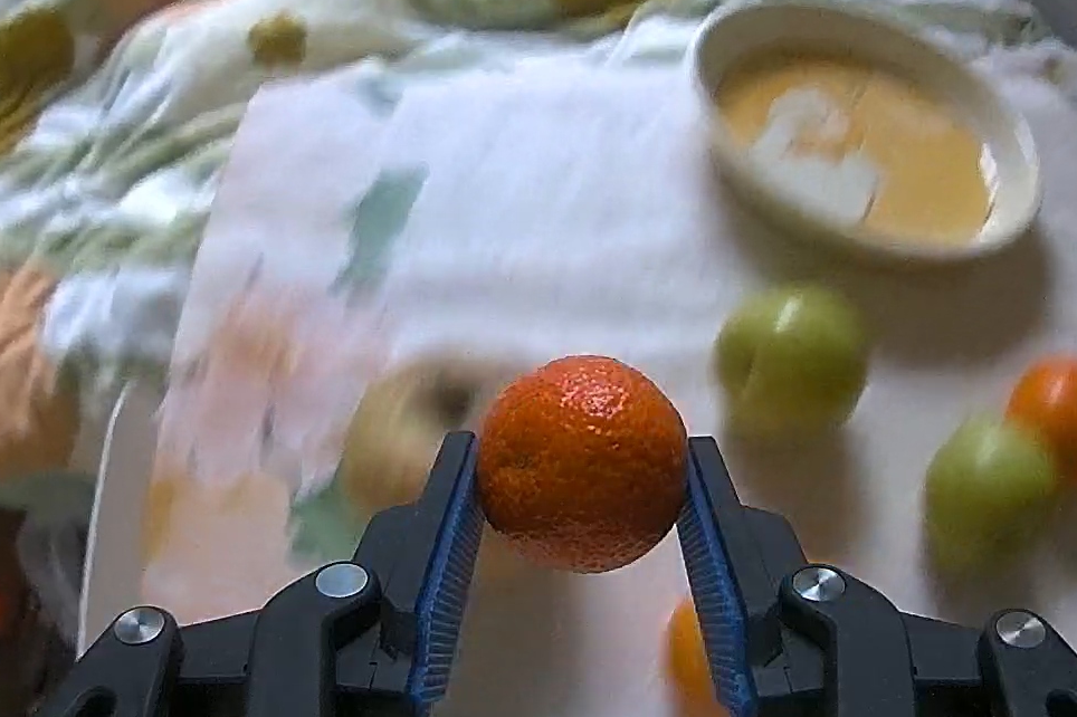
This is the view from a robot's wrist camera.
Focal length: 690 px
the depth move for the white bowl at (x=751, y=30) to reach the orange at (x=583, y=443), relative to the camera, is closer
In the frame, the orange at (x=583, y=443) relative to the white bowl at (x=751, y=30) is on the left.
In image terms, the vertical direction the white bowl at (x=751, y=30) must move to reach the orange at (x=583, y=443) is down.
